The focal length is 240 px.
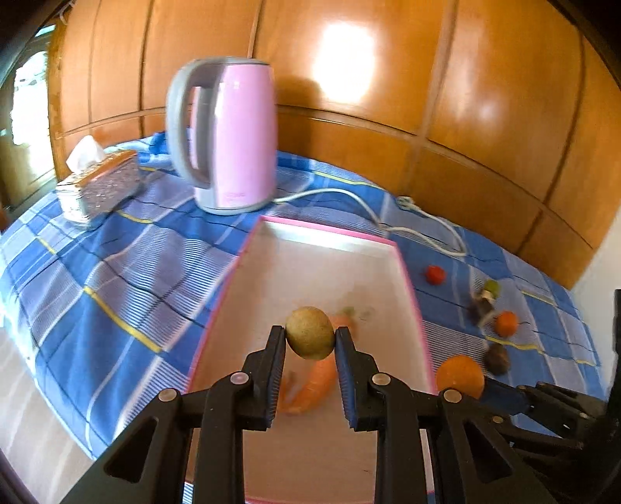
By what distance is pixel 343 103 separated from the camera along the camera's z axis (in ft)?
1.295

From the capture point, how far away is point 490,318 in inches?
11.04

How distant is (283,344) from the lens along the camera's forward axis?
0.111 metres

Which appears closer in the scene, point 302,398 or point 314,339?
point 314,339

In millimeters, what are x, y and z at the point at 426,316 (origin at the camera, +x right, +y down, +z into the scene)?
(146, 57, 266)

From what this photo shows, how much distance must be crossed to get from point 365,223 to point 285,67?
376mm

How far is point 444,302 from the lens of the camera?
0.952ft

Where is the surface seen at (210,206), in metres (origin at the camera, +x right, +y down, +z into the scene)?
(-0.153, -0.099, 0.340)

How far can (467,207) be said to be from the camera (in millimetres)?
454

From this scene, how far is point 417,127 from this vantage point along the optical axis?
38.7cm

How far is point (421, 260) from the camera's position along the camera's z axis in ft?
1.091

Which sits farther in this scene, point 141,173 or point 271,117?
point 141,173

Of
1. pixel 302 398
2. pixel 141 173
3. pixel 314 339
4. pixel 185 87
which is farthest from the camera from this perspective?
pixel 141 173

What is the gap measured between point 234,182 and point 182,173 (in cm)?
8.1

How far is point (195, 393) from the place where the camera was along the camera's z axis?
0.244ft

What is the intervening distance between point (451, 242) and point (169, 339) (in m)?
0.475

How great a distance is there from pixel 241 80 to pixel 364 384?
1.121 ft

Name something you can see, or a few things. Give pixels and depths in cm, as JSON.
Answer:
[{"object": "pink tray", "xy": [401, 270], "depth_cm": 27.5}, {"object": "carrot", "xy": [316, 382], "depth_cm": 16.6}, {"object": "yellow-green fruit", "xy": [309, 332], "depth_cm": 11.2}]
